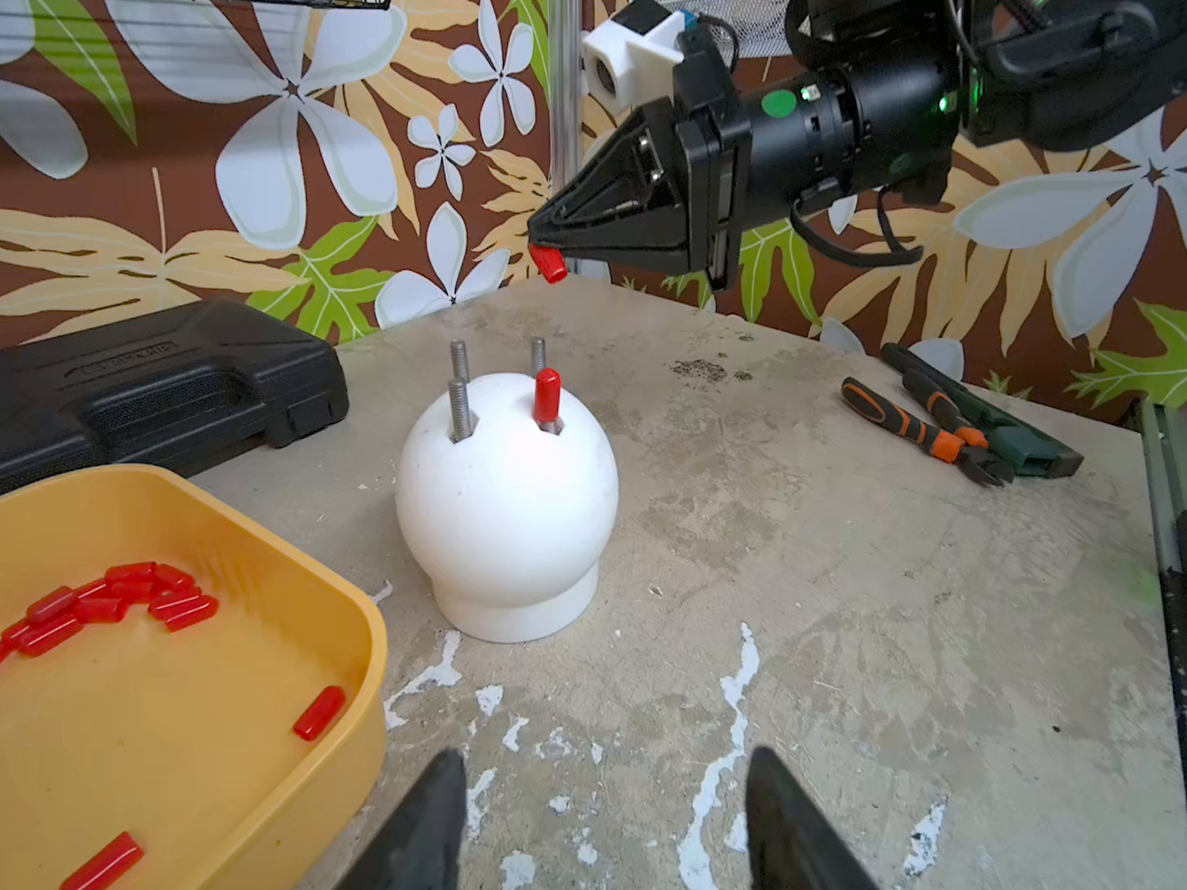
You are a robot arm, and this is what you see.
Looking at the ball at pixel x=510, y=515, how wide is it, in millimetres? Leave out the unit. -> 109
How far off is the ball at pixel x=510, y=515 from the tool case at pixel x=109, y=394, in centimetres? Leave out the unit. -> 30.9
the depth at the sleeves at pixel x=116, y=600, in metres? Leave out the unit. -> 0.295
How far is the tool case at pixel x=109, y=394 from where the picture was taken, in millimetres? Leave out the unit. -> 362
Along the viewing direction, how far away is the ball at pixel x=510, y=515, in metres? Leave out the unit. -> 0.254
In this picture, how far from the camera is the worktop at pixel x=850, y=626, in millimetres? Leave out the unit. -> 317
